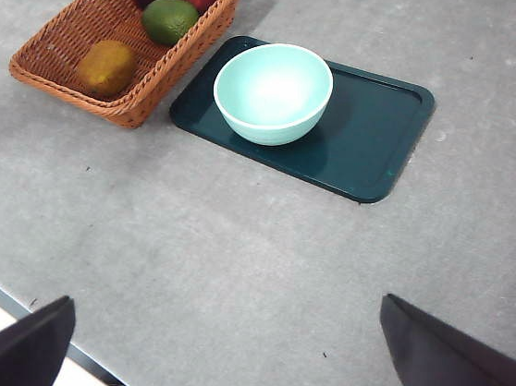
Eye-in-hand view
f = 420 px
Relative to where the gripper currently aims, the bowl at column 272, row 90 lies 5 cm to the right and 3 cm up.
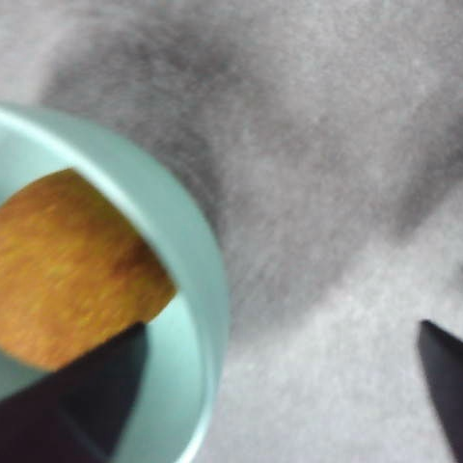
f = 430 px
Relative to where the gripper currently aims, the mint-green bowl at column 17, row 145 lies 9 cm to the left and 5 cm up.
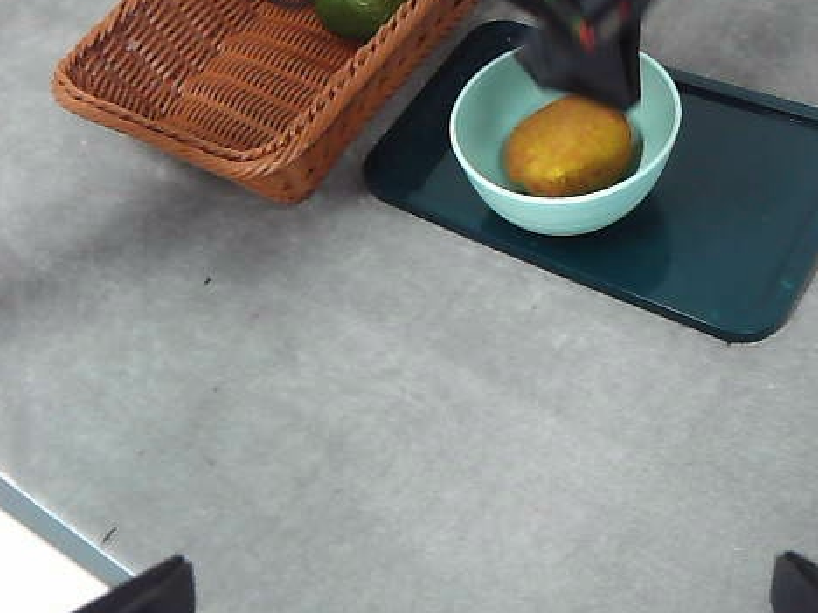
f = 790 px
Relative to where the gripper currently aims, the mint-green bowl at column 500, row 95 lies 1 cm to the right and 7 cm up.
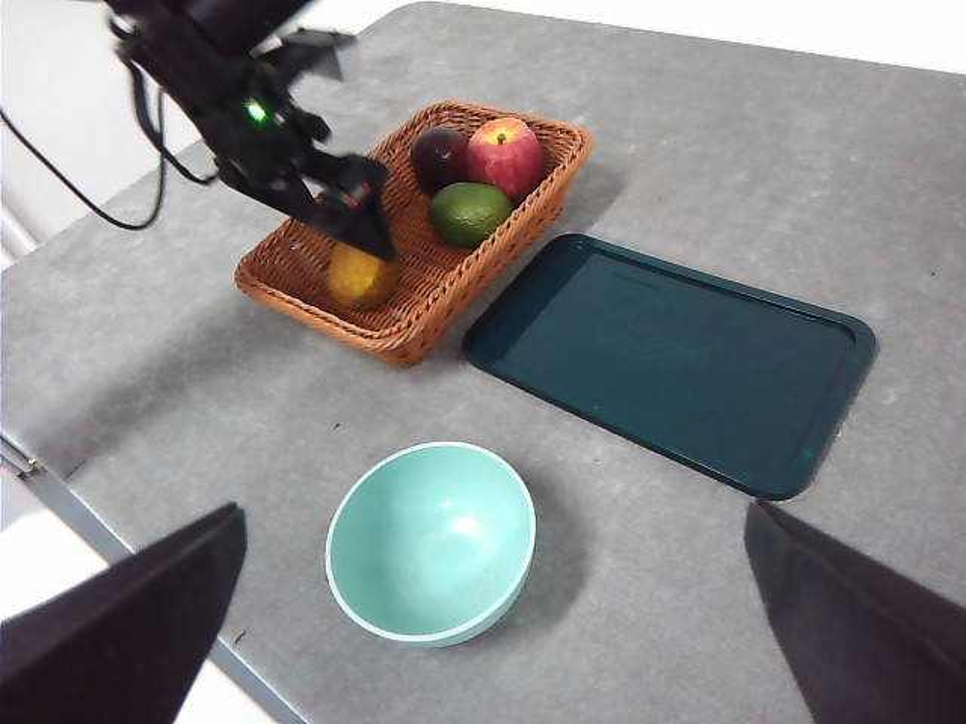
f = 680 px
Relative to where the gripper currently aims, the mint-green bowl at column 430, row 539 lies 4 cm to the left and 19 cm down.
